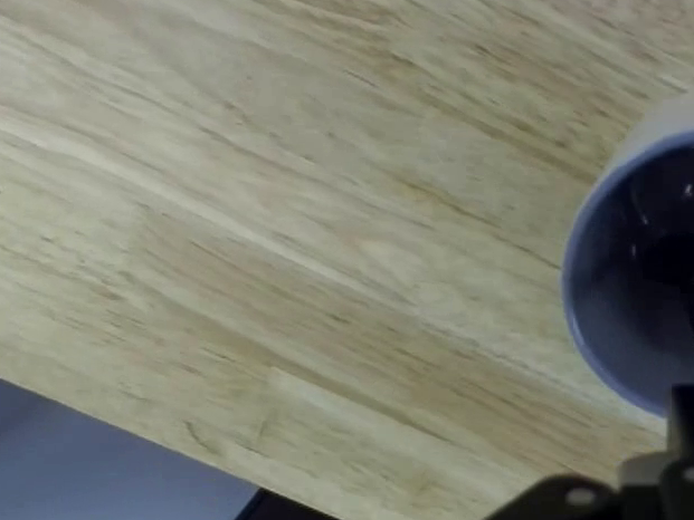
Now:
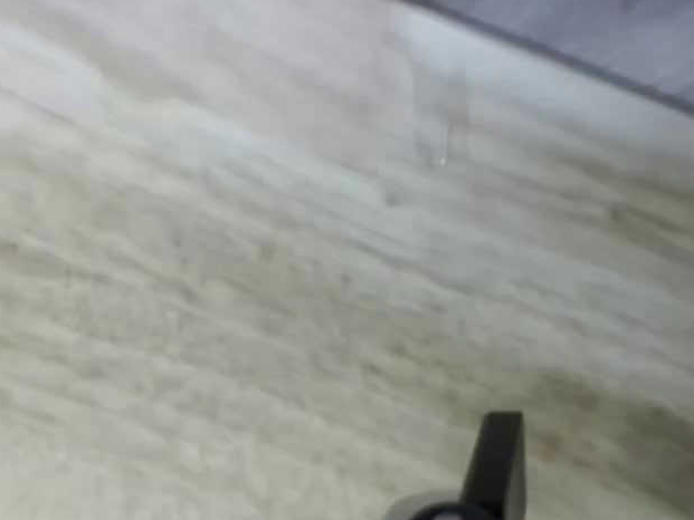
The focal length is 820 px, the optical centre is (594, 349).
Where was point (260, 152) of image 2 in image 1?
out of view
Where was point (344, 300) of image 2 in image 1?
out of view
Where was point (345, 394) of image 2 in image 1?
out of view
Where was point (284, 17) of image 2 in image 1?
out of view
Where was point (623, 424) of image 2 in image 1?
out of view
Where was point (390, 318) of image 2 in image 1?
out of view
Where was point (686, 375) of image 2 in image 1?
out of view
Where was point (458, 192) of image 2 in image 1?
out of view
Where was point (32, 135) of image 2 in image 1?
out of view
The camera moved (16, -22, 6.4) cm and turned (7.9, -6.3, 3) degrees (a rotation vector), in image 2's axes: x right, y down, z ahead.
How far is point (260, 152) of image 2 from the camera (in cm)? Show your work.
Match in image 1: out of view, so can't triangulate
Depth ≈ 19.3 cm
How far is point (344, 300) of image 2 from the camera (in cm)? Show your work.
Match in image 1: out of view, so can't triangulate
Depth ≈ 20.0 cm
